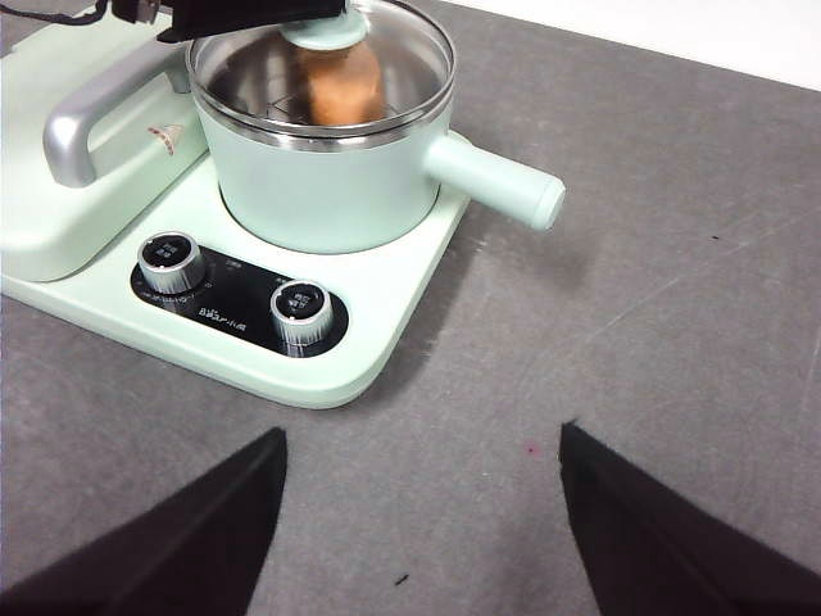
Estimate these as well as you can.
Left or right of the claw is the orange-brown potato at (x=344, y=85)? The orange-brown potato at (x=344, y=85) is positioned to the gripper's left.
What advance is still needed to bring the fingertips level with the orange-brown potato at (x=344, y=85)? Ignoring sideways offset, the orange-brown potato at (x=344, y=85) is ahead of the fingertips along the approach axis by 26.0 cm.
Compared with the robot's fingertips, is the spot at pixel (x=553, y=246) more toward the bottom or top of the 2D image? The spot at pixel (x=553, y=246) is nearer the top of the 2D image than the robot's fingertips.
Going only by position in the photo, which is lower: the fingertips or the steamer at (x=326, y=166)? The fingertips are lower in the photo.
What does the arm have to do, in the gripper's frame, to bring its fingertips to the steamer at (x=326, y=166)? Seen from the gripper's frame, the fingertips reach the steamer at (x=326, y=166) by moving 5.1 cm to the left, 3.0 cm up and 21.3 cm forward.
